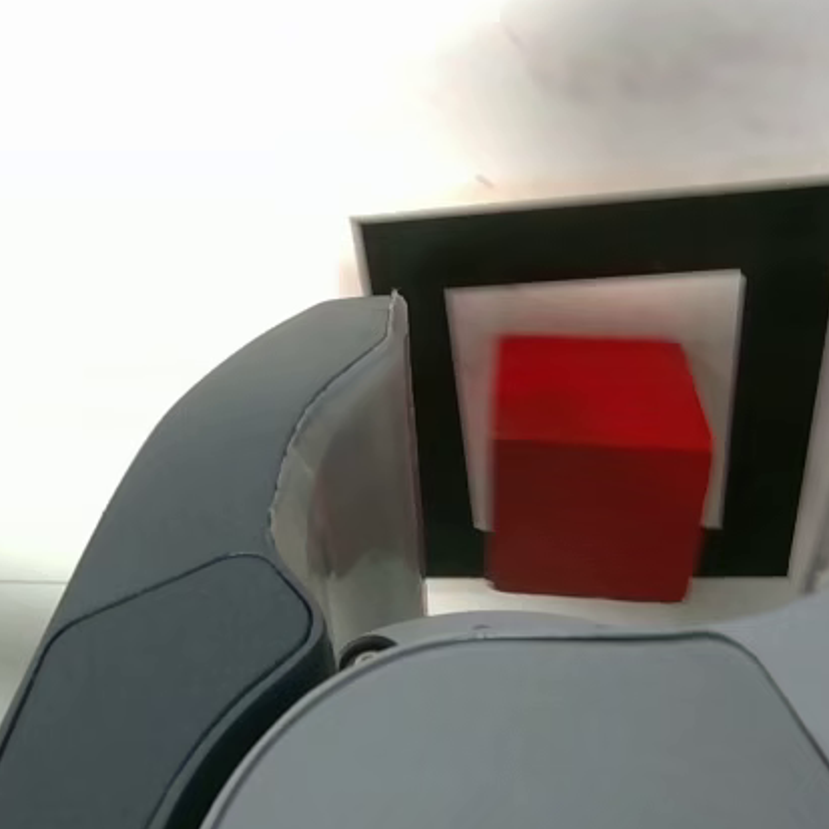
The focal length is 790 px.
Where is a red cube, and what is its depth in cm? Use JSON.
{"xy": [601, 436], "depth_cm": 14.2}
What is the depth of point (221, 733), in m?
0.060
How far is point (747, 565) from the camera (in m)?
0.202
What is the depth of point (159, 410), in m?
0.202
